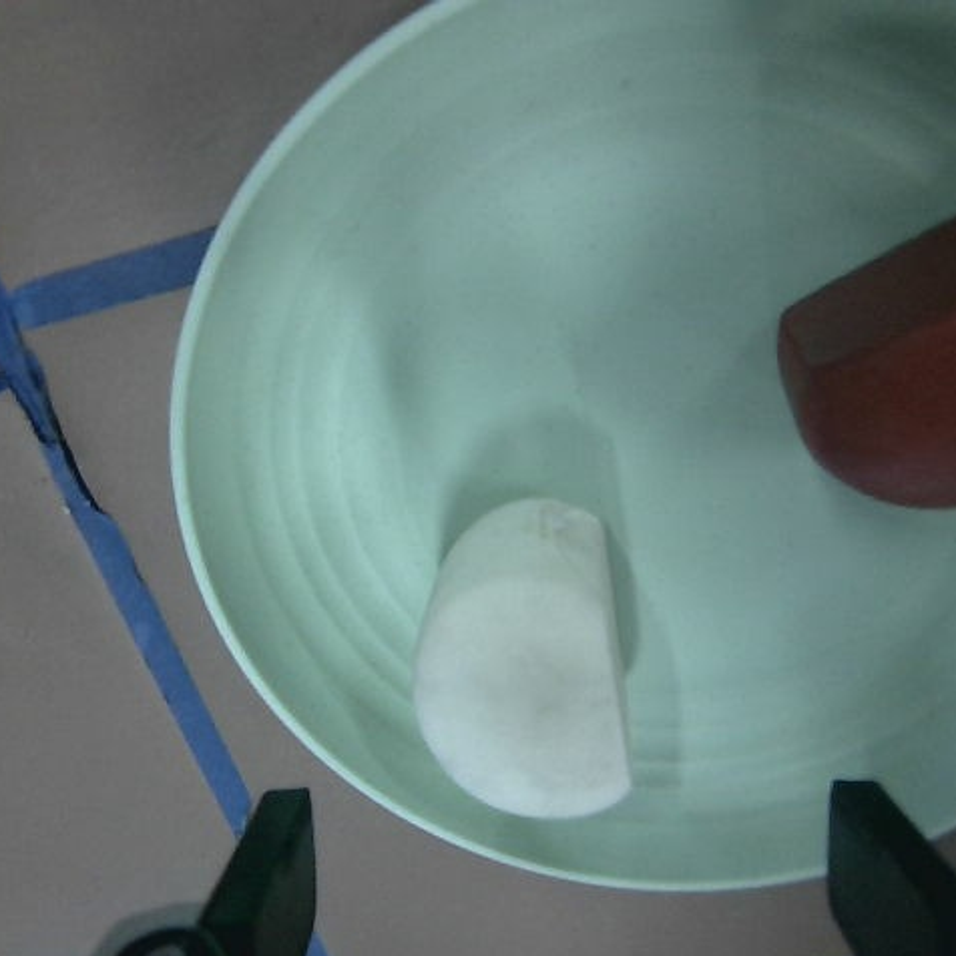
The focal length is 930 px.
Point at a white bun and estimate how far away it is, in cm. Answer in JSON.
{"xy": [525, 659], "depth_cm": 17.8}
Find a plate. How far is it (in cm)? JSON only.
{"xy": [450, 242], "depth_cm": 17.9}
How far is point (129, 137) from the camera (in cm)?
18.0
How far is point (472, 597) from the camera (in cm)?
17.9
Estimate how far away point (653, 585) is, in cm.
21.0
